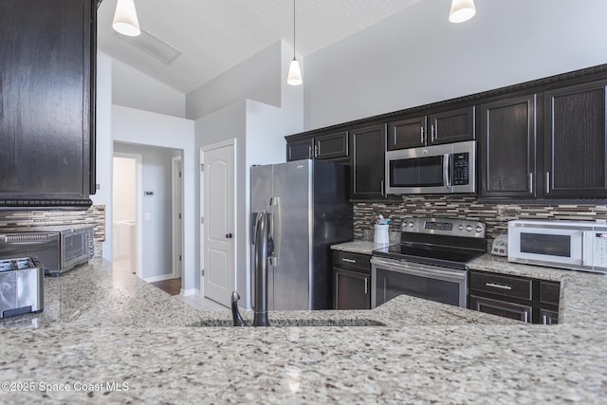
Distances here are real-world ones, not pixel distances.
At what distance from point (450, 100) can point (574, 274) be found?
5.01ft

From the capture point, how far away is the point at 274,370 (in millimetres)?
453

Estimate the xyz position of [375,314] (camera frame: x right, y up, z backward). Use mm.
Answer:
(256, -400, -1115)

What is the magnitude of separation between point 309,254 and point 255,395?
2.66 m

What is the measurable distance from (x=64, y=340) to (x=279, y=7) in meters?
3.60

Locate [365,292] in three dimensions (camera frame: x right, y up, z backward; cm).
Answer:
(57, -83, -287)

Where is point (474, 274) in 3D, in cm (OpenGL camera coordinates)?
(122, -51, -222)

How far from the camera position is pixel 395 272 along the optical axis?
103 inches

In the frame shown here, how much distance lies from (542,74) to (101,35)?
5.07m

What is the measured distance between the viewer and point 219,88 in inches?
192

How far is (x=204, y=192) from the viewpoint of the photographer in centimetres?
430

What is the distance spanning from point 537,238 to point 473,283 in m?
0.51

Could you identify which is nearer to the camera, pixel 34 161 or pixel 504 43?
pixel 34 161

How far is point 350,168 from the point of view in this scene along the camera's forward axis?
11.0 ft

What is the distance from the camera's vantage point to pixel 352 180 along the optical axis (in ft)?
11.0

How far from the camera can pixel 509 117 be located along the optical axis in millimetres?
2312

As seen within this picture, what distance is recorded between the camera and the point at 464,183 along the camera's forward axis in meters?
2.50

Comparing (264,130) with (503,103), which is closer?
(503,103)

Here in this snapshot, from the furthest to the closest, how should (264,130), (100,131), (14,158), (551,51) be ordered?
(264,130) → (100,131) → (551,51) → (14,158)

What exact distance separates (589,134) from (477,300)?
1287 mm

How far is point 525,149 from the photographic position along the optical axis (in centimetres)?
223

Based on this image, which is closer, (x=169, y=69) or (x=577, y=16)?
(x=577, y=16)

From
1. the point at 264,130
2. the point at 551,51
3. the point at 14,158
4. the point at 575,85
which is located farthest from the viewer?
the point at 264,130
